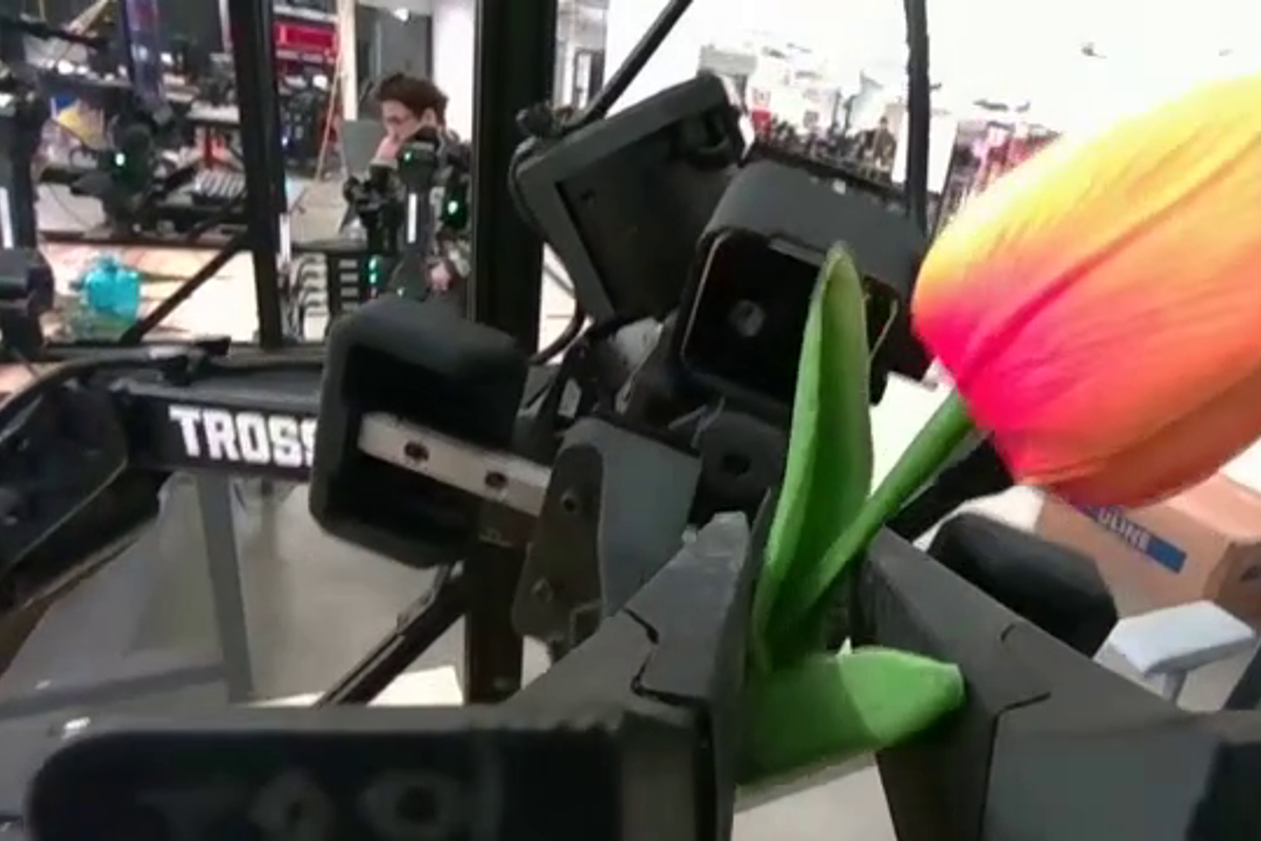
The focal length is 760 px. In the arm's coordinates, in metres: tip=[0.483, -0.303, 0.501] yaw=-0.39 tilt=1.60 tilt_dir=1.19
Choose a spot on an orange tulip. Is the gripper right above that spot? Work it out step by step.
Orange tulip: at (1201, 246)
Spot straight below the gripper: (808, 558)
Error right in the image ≈ 0.029 m
Error up in the image ≈ -0.023 m, ignoring height (the point only appears above the landing spot because of the viewpoint)
Image right, in the arm's axes = (cos(yaw), sin(yaw)) = (cos(-0.39), sin(-0.39)) = (0.925, -0.380)
Image up, in the arm's axes = (-sin(yaw), cos(yaw)) = (0.380, 0.925)
Move = error right × image right + error up × image up = 0.029 × (0.925, -0.380) + (-0.023) × (0.380, 0.925) = (0.018, -0.032) m
New position = tip + move = (0.483, -0.303) + (0.018, -0.032) = (0.501, -0.335) m
Length of the move = √(0.018² + (-0.032)²) = 0.037 m
Lined up (within 0.02 m)? 0.037 ≥ 0.02, so no
